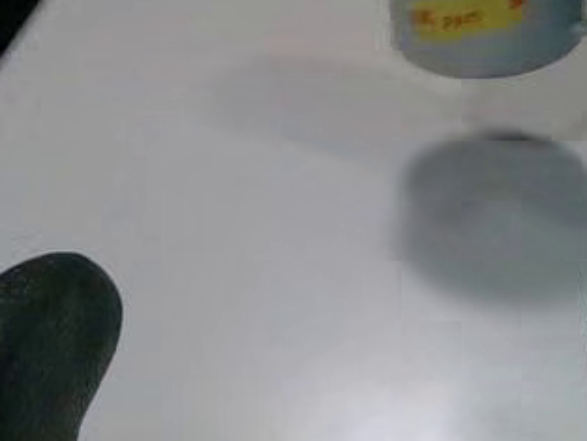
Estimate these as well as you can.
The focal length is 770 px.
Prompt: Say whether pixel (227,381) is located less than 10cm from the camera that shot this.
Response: no

